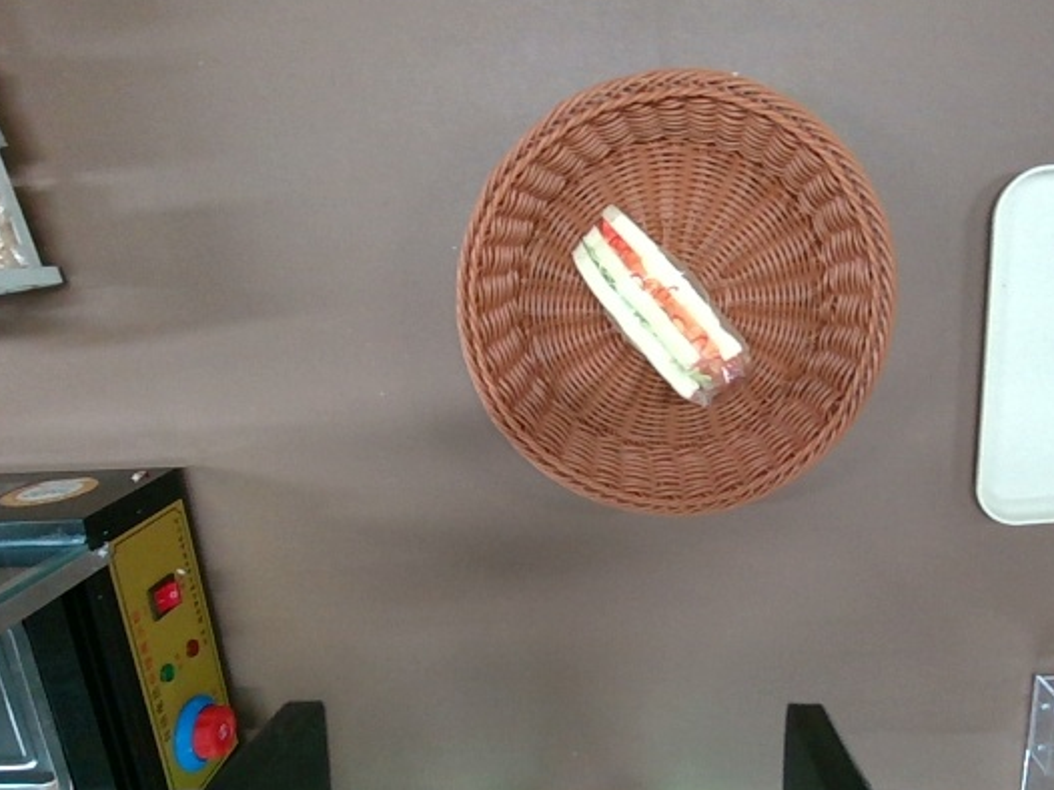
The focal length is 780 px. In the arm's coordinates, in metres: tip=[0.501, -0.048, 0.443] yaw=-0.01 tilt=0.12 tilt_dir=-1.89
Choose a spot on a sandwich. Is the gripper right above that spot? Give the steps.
Sandwich: at (660, 305)
Going straight down, the gripper lands at: (621, 378)
Gap right in the image ≈ 0.027 m
Gap up in the image ≈ 0.058 m
Image right, in the arm's axes = (cos(yaw), sin(yaw)) = (cos(-0.01), sin(-0.01)) = (1.000, -0.010)
Image up, in the arm's axes = (-sin(yaw), cos(yaw)) = (0.010, 1.000)
Move = gap right · image right + gap up · image up = 0.027 · (1.000, -0.010) + 0.058 · (0.010, 1.000) = (0.028, 0.058) m
New position = tip + move = (0.501, -0.048) + (0.028, 0.058) = (0.529, 0.010) m
Distance to move = √(0.028² + 0.058²) = 0.064 m
Lined up (within 0.02 m)? 0.064 ≥ 0.02, so no
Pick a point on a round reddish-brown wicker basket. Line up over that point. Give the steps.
Round reddish-brown wicker basket: at (558, 402)
Going straight down, the gripper lands at: (621, 378)
Gap right in the image ≈ -0.047 m
Gap up in the image ≈ -0.017 m
Image right, in the arm's axes = (cos(yaw), sin(yaw)) = (cos(-0.01), sin(-0.01)) = (1.000, -0.010)
Image up, in the arm's axes = (-sin(yaw), cos(yaw)) = (0.010, 1.000)
Move = gap right · image right + gap up · image up = -0.047 · (1.000, -0.010) + (-0.017) · (0.010, 1.000) = (-0.047, -0.017) m
New position = tip + move = (0.501, -0.048) + (-0.047, -0.017) = (0.454, -0.065) m
Distance to move = √((-0.047)² + (-0.017)²) = 0.050 m
Lined up already (within 0.02 m)? 0.050 ≥ 0.02, so no
